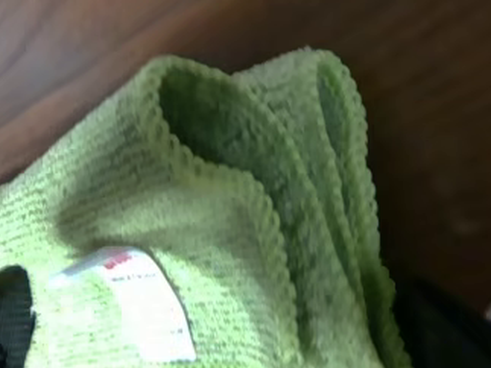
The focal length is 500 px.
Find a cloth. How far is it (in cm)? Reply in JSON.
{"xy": [207, 174], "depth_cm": 8.4}
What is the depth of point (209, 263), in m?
0.097
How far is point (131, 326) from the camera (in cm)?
12.0
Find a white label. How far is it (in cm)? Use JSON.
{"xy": [152, 314], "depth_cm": 11.3}
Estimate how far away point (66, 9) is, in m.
0.155
